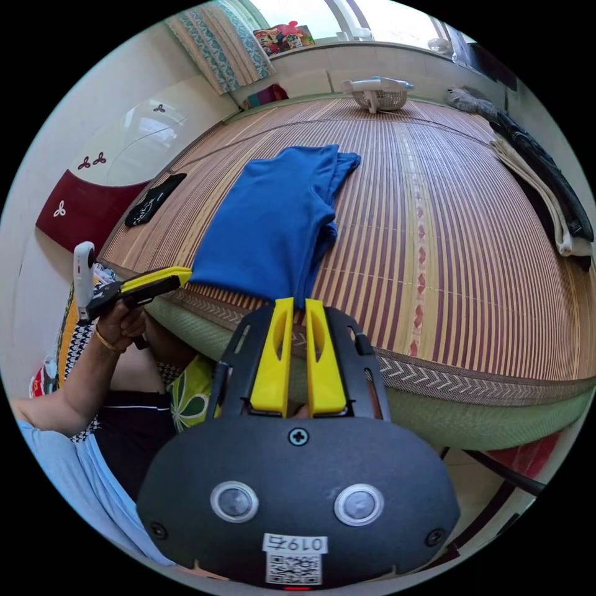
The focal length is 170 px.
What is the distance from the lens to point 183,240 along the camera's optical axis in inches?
17.33

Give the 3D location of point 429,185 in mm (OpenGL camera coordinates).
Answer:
(262, 238, -242)

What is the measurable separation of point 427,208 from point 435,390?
28.9 cm

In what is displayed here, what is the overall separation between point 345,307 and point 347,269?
58 millimetres

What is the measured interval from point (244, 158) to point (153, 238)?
1.631 feet

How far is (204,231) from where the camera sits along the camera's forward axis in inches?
15.95

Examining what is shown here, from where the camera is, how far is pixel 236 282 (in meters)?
0.28

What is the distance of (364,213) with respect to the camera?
267 mm

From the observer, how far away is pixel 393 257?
226mm

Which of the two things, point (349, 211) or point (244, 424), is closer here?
point (244, 424)

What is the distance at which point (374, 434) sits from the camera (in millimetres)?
44

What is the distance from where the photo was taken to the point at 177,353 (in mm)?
636

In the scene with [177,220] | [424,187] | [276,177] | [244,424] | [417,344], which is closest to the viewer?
[244,424]

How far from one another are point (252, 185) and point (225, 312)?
311 millimetres

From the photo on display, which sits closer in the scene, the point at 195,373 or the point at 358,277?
the point at 358,277

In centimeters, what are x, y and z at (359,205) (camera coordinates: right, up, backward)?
(10.9, 18.0, -27.6)

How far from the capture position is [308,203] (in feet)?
0.86

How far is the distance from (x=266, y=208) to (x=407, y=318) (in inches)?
12.30

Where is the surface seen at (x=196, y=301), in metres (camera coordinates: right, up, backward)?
(-0.225, 0.007, -0.343)

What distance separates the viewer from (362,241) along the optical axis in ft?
0.82

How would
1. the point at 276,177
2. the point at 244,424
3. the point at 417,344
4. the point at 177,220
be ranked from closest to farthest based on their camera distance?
1. the point at 244,424
2. the point at 417,344
3. the point at 276,177
4. the point at 177,220

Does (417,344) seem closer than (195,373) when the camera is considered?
Yes

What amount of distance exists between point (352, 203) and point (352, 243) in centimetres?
9.7
